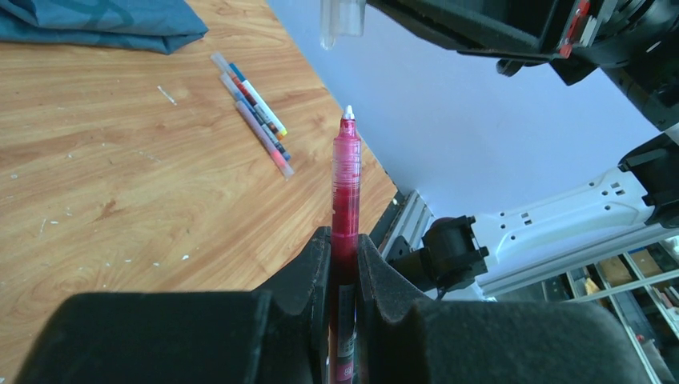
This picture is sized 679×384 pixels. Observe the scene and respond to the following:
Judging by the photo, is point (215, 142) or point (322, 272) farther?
point (215, 142)

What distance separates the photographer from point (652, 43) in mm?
192

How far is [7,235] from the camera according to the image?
219mm

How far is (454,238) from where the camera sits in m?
0.46

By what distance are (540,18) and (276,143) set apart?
15.12 inches

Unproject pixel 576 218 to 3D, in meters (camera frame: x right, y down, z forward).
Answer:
(0.281, 0.028, 0.416)

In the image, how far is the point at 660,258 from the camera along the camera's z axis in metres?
4.08

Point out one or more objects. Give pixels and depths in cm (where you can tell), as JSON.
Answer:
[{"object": "dark red pen", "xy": [346, 172], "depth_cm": 11.3}, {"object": "clear pen cap", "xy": [342, 20]}]

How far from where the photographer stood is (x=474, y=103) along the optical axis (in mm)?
700

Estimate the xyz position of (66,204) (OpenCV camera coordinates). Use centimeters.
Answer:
(-20.6, 0.7, 25.2)

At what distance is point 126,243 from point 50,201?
2.26 inches

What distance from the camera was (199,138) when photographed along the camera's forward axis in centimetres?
38.1

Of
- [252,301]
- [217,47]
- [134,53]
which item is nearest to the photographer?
[252,301]

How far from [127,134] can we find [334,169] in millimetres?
287

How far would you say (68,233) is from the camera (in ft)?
0.80

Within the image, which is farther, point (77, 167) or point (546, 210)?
point (546, 210)

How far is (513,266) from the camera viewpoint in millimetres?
773

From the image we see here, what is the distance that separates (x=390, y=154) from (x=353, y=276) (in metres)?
0.70
